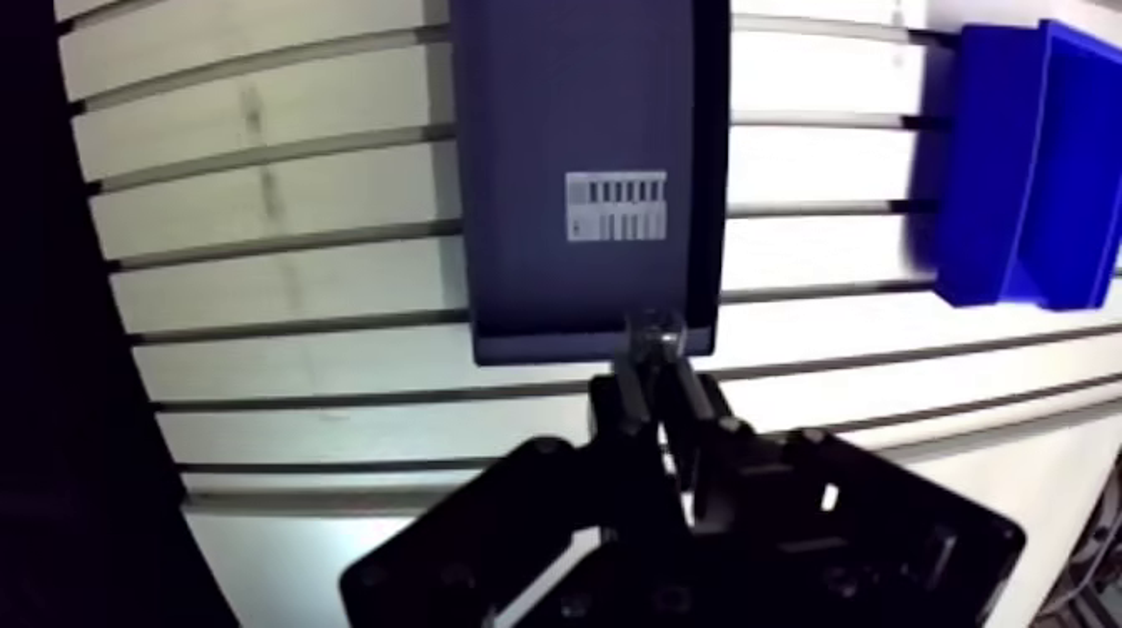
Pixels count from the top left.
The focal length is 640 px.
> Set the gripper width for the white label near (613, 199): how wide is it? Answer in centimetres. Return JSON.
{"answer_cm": 3}
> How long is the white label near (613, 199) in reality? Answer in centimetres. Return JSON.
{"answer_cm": 5}
